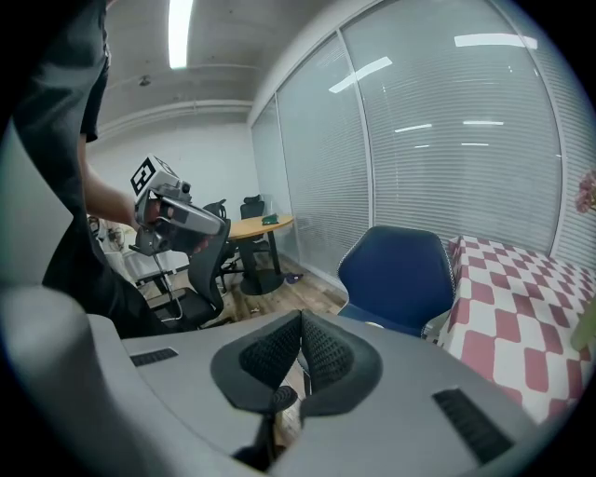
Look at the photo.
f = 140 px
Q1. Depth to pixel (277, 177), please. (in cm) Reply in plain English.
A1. The camera sees pixel (277, 177) at a depth of 195.6cm.

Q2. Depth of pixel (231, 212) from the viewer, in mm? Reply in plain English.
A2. Relative to the camera, pixel (231, 212) sits at a depth of 2542mm.

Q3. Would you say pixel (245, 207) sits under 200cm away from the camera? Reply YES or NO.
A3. NO

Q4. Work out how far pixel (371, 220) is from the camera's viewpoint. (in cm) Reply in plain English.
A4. The camera sees pixel (371, 220) at a depth of 96.7cm.

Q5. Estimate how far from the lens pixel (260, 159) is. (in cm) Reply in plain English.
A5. Pixel (260, 159) lies at roughly 230.7cm from the camera.

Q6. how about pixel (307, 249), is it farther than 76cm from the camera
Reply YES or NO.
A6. YES

